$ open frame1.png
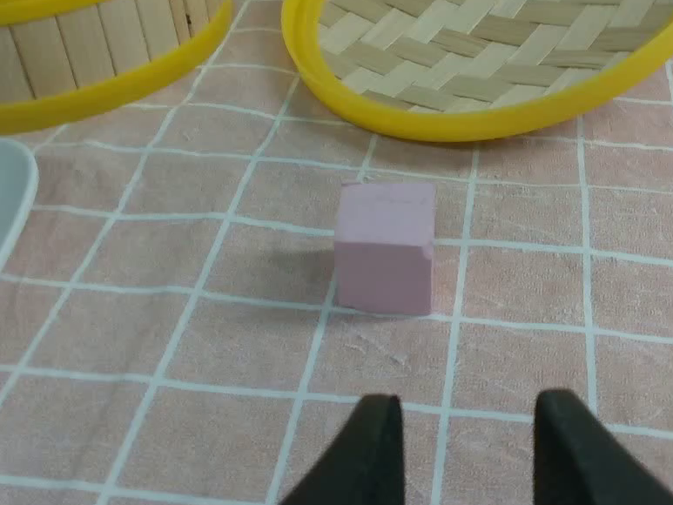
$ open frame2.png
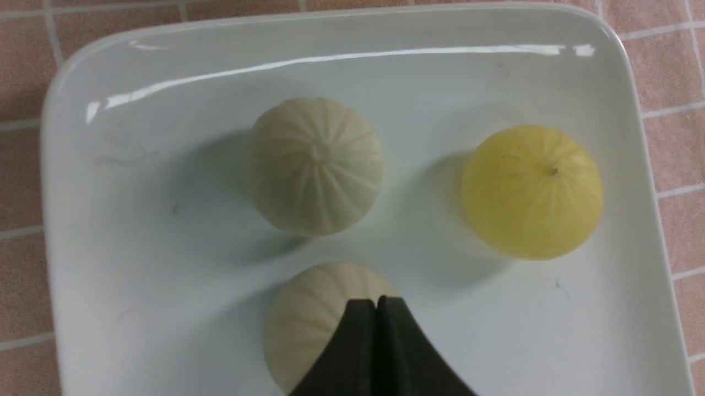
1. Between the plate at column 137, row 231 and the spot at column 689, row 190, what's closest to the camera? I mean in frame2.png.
the plate at column 137, row 231
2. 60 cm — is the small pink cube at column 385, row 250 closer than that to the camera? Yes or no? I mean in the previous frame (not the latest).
yes
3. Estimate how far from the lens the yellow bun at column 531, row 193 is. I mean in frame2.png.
about 18.0 cm
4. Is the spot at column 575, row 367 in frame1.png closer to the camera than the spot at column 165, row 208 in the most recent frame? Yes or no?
no
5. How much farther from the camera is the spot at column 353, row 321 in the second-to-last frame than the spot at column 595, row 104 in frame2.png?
4.2 cm
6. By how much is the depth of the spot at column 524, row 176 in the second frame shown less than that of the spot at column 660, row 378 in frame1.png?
7.6 cm
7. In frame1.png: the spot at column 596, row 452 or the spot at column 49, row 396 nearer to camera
the spot at column 596, row 452
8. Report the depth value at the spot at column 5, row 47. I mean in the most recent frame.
about 19.0 cm
